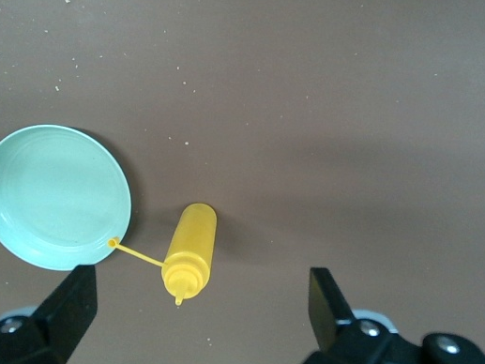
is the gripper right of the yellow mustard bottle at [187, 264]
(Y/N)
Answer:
Y.
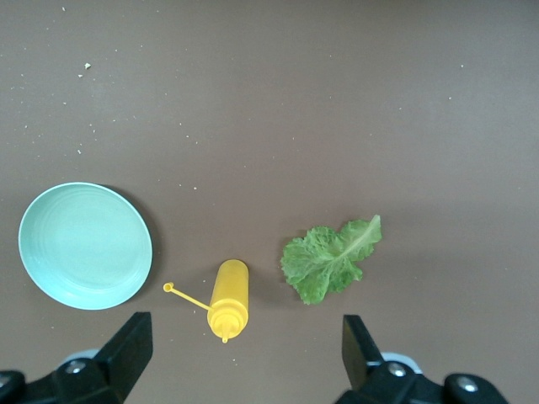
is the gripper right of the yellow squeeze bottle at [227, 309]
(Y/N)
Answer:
Y.
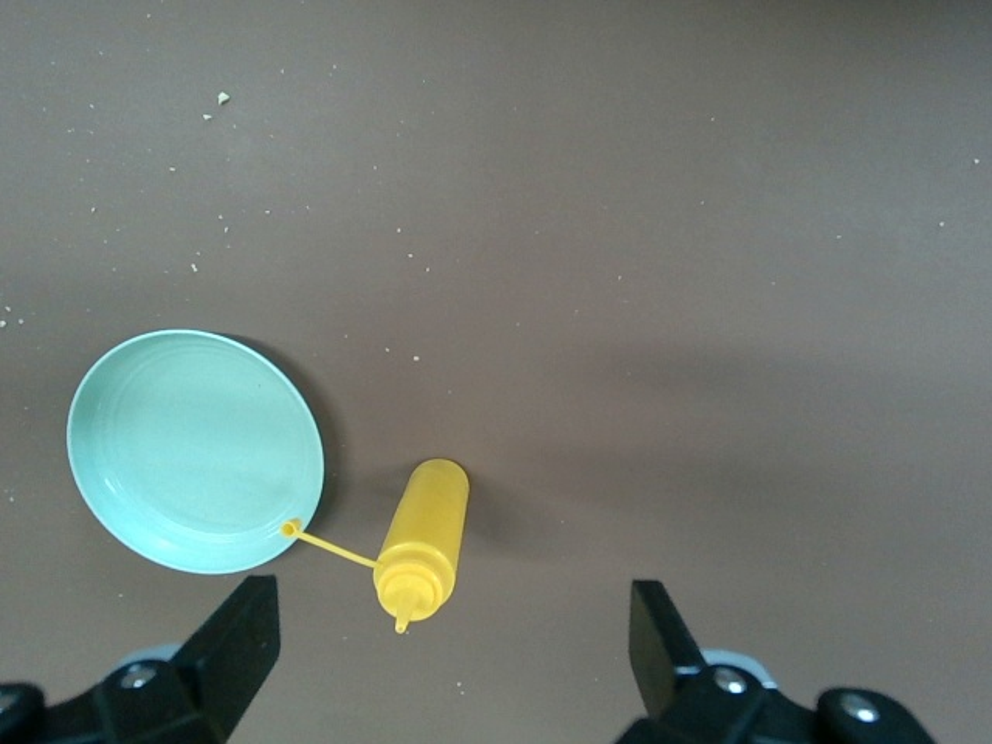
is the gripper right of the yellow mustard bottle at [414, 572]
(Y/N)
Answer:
Y.
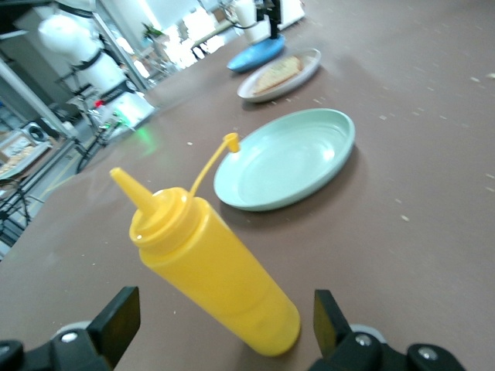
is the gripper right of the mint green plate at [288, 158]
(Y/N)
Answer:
N.
